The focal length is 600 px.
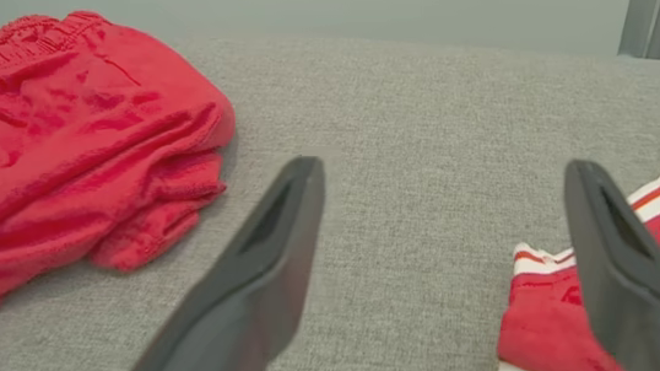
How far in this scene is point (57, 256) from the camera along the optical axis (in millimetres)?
245

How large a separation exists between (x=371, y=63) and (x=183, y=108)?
159 millimetres

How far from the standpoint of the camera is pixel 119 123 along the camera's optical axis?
27.9 cm

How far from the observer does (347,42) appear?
1.441 ft

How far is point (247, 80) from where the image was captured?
387 mm

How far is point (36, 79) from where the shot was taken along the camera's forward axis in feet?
1.088

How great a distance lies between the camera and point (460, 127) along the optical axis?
322 millimetres

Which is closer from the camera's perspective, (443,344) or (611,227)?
(611,227)

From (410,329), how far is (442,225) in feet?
0.186

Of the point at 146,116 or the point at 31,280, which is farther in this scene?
the point at 146,116

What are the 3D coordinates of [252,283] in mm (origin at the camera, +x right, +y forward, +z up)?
(-10, 81, -13)

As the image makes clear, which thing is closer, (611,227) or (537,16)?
(611,227)

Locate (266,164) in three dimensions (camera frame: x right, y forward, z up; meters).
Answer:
(-0.031, 0.308, 0.011)

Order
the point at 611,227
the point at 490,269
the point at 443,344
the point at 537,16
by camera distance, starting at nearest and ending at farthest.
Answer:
the point at 611,227
the point at 443,344
the point at 490,269
the point at 537,16

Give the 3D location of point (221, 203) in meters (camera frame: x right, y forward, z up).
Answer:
(-0.049, 0.285, -0.008)

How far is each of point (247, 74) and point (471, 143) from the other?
0.529 feet

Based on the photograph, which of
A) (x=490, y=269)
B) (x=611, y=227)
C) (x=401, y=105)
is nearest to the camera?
(x=611, y=227)

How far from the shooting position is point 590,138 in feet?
1.006

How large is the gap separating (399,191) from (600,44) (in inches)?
20.48

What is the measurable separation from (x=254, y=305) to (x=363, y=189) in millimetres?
207

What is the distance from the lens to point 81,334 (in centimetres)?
23.5

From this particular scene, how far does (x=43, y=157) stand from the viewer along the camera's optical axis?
0.856 ft

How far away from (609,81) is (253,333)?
358mm
